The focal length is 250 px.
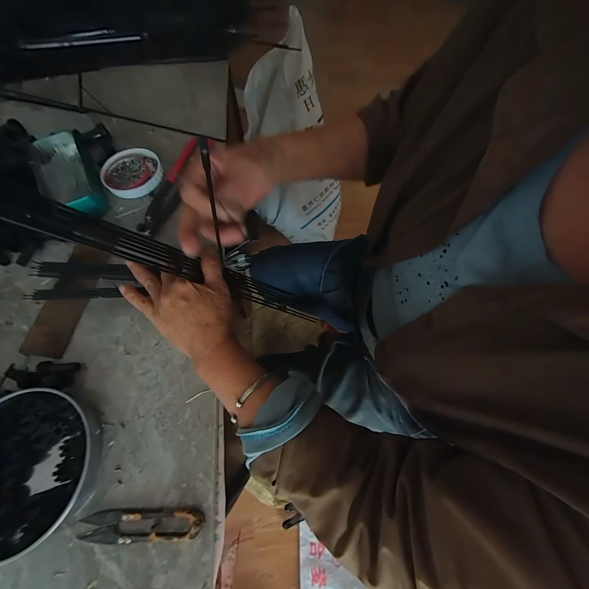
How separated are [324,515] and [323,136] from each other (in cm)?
38.8

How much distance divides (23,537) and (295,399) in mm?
283

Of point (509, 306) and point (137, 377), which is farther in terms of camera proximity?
point (137, 377)

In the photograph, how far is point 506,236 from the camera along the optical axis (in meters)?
0.17

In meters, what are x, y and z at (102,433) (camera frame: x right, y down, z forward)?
(-0.209, 0.151, 0.274)

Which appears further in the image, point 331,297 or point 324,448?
point 331,297

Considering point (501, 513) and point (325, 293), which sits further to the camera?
point (325, 293)

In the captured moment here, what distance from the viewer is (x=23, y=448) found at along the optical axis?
26.1 cm

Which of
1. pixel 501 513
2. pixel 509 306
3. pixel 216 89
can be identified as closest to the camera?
pixel 501 513

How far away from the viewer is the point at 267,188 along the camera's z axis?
0.977 ft

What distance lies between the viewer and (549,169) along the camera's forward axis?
0.474 feet

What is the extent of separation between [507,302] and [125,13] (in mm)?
916

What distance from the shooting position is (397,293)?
1.004 ft

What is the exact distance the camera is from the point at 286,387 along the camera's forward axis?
0.794 ft

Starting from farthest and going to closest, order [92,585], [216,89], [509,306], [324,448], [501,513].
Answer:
[216,89] → [92,585] → [324,448] → [509,306] → [501,513]

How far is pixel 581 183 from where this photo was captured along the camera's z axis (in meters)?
0.14

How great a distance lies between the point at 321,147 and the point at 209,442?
1.203 feet

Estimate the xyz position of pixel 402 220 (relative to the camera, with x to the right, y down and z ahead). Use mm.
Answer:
(109, -74, 254)

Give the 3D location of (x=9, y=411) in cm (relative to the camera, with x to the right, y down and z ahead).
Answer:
(-30.4, 12.5, 26.9)

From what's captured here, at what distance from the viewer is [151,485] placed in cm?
25.5

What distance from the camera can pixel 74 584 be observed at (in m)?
0.23

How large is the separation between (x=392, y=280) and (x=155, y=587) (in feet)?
1.27

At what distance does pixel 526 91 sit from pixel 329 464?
0.26 metres
